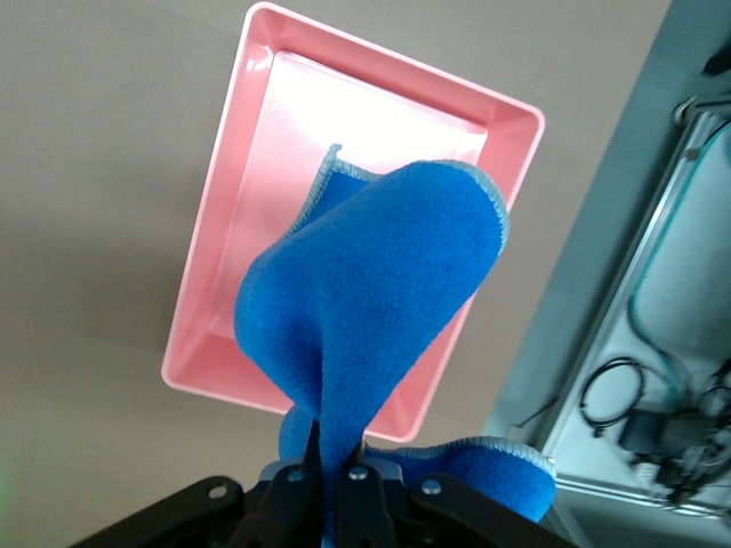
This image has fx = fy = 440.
The royal-blue cloth at (377, 309) and the pink bin at (233, 228): which is further from the camera? Tell me briefly. That would be the pink bin.
For the log: distance between point (576, 497) and the pink bin at (233, 228)? Tell me briefly. Around 57.2 in.
Depth-wise, point (589, 265) or point (576, 497): which comes first? Tell me briefly. Point (589, 265) is closest.
Can you tell how far point (264, 531) is from the camera? Tell me briefly. It's roughly 3.5 in from the lens.
For this photo, is point (627, 336) or point (338, 281) closer to the camera? Tell me briefly. Going with point (338, 281).
